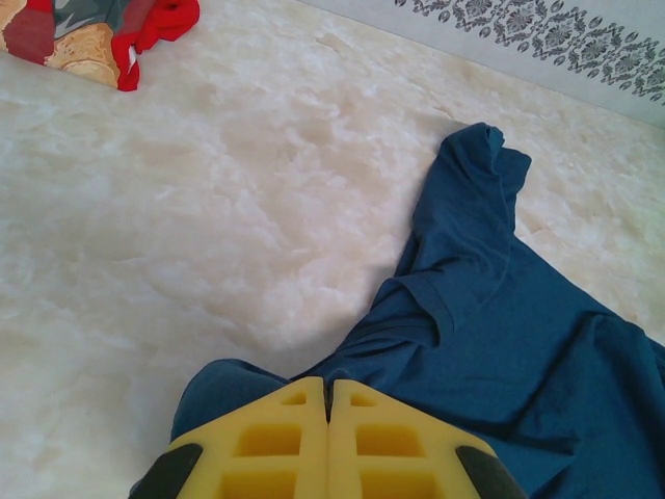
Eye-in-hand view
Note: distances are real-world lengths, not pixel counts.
measured distance the spot at pixel (97, 158) to the spot at pixel (166, 358):
17.0 centimeters.
the spot at pixel (592, 72) depth from viewpoint:
56.1 centimeters.
depth reading for the spot at pixel (241, 175):
35.8 centimeters.
